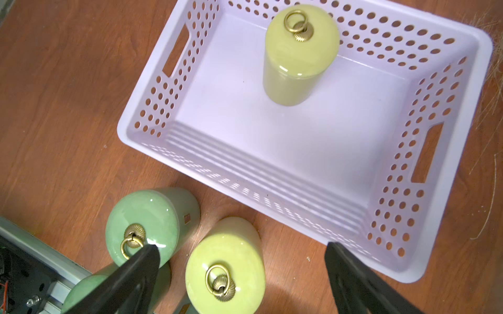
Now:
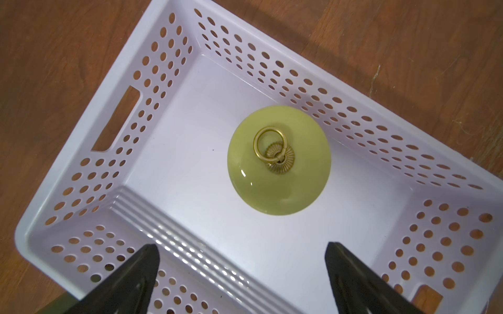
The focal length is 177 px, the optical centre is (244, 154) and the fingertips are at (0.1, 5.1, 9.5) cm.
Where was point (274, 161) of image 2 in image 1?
[299, 31]
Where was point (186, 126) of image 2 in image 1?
[220, 67]
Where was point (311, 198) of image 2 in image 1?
[325, 62]
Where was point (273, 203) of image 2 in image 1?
[300, 65]
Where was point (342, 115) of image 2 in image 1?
[352, 23]
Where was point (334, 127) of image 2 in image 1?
[346, 44]
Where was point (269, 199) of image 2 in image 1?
[297, 62]
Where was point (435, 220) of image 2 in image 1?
[429, 86]
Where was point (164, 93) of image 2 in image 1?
[202, 40]
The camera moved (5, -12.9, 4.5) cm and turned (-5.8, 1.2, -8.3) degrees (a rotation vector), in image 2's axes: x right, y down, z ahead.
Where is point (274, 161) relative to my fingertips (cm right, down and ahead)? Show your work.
In image 1: (299, 31)
Lens distortion: small, but non-square pixels can throw off triangulation
Estimated depth ≈ 12.3 cm
Right of the camera = (x − centre x) × depth ÷ focal length = (274 − 244) × 12.3 ÷ 177 = 2.1 cm
Down from the camera = (y − centre y) × depth ÷ focal length = (161 − 154) × 12.3 ÷ 177 = 0.5 cm
From the fingertips = (right, down, depth) − fingertips = (2.1, 0.5, 12.3) − (0.1, 5.1, 9.5) = (2.0, -4.6, 2.8) cm
Would the fingertips close on that exact spot? no
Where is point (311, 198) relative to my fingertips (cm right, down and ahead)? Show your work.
In image 1: (325, 62)
Lens distortion: small, but non-square pixels can throw off triangulation
Estimated depth ≈ 13.4 cm
Right of the camera ≈ 5.1 cm
Down from the camera ≈ 3.1 cm
From the fingertips = (right, down, depth) − fingertips = (5.1, 3.1, 13.4) − (0.1, 5.1, 9.5) = (5.0, -2.0, 3.9) cm
Would the fingertips close on that exact spot? no
